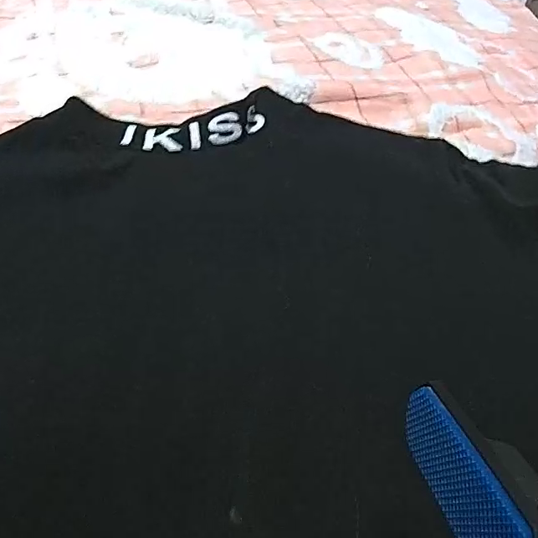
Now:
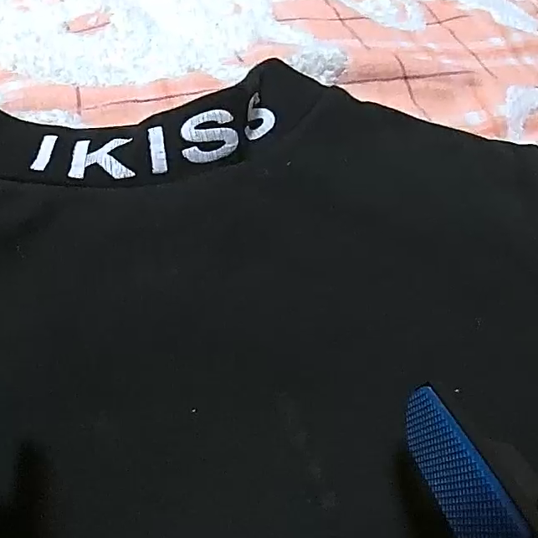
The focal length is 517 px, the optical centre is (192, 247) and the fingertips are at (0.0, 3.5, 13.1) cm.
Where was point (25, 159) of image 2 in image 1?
[117, 138]
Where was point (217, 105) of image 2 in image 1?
[230, 110]
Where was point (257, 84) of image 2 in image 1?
[253, 100]
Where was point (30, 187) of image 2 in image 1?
[121, 151]
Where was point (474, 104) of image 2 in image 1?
[406, 114]
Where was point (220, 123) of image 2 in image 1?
[231, 120]
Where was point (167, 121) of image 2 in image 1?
[200, 120]
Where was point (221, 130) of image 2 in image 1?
[231, 125]
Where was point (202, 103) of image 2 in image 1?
[220, 110]
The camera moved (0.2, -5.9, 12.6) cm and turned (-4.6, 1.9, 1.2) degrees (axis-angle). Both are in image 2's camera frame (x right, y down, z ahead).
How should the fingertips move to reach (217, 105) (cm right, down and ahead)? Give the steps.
Same point in image 1: (230, 110)
Lens distortion: small
Without the rotation = (230, 110) rotated by (4.6, -1.9, -1.2) degrees = (210, 64)
Disparity in y = 64 - 105 = -41 px
Pixels from centre = 64 - 247 = -183 px
Depth = (focal length * move down - pixels from centre * move ahead) / disparity = (517 * (-5.9) - (-183) * 12.6) / (-41) = (-3050.3 - (-2305.8)) / (-41) = -744.5 / (-41) = 18.2 cm
Right of the camera ~ 0.9 cm
Down from the camera ~ -5.2 cm
From the fingertips = (right, down, depth) - fingertips = (0.9, -5.2, 18.2) - (0.0, 3.5, 13.1) = (0.9, -8.7, 5.1) cm
Between the fingers? no
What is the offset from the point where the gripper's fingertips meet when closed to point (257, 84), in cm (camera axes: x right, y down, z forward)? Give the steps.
Same point in image 1: (253, 100)
Lens distortion: too large to triangulate
Depth by eye ~ 19.7 cm
Right of the camera ~ 2.6 cm
Down from the camera ~ -6.5 cm
From the fingertips = (right, down, depth) - fingertips = (2.6, -6.5, 19.7) - (0.0, 3.5, 13.1) = (2.6, -10.0, 6.6) cm
Between the fingers? no
